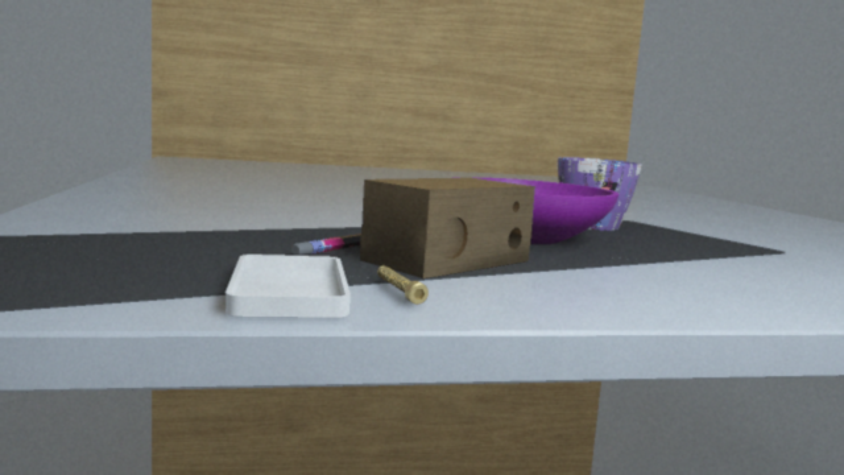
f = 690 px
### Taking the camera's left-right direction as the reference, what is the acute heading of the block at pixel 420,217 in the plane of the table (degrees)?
45

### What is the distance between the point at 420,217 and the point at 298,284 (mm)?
94

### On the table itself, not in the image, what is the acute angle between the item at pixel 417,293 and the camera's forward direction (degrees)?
25

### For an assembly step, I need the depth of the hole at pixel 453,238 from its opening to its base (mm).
4

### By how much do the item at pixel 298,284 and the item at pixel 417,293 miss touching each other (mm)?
23

